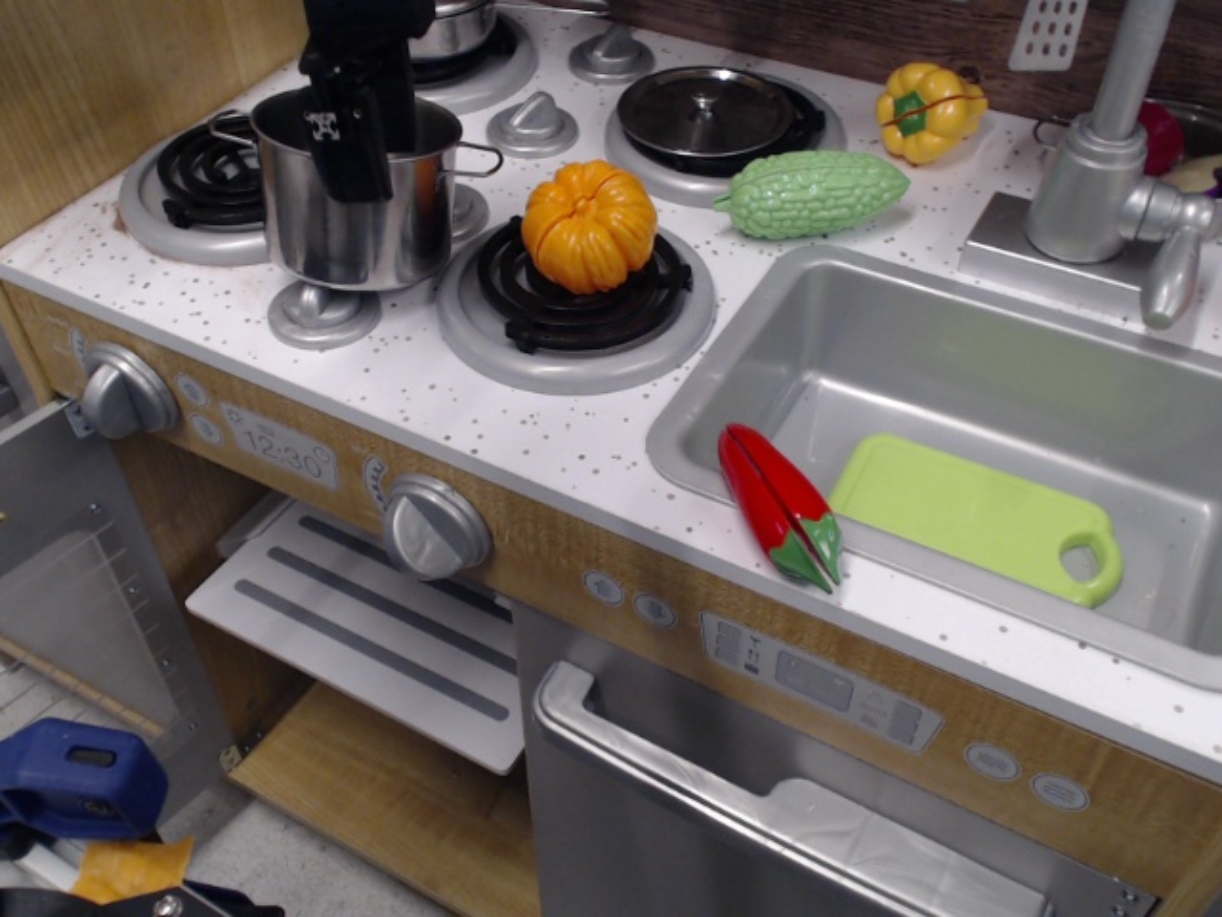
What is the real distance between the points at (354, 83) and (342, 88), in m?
0.019
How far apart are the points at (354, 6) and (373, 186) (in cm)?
7.0
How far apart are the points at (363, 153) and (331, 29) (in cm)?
4.9
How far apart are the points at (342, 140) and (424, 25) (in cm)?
5.6
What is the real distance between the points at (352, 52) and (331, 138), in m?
0.035
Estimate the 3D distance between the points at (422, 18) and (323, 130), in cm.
6.1
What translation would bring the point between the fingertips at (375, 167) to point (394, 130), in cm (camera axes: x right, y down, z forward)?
0.5, -2.1, 1.8
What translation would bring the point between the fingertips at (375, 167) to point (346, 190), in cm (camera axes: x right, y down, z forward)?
-0.6, 1.6, -2.8
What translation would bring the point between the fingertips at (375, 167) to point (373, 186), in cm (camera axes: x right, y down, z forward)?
0.5, 1.5, -2.9
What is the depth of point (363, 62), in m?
0.486
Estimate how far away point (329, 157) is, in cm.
47.6
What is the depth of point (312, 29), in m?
0.461
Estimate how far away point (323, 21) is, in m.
0.459
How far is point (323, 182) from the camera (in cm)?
47.8
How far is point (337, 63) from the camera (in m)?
0.439
